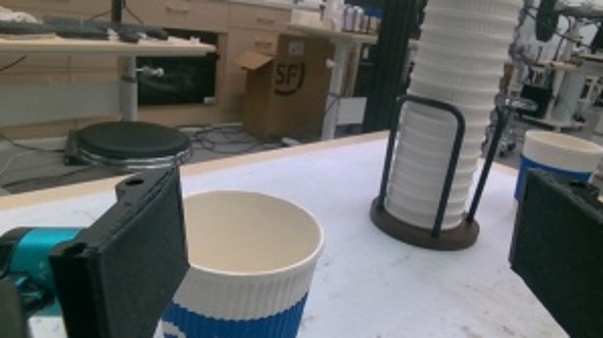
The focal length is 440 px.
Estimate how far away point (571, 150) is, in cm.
44.3
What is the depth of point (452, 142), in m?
0.374
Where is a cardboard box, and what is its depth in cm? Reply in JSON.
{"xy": [286, 75], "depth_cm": 263.7}
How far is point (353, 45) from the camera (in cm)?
232.2
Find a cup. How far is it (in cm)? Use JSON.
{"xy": [557, 152], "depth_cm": 45.0}
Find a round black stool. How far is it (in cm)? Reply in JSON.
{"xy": [134, 144], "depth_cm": 117.2}
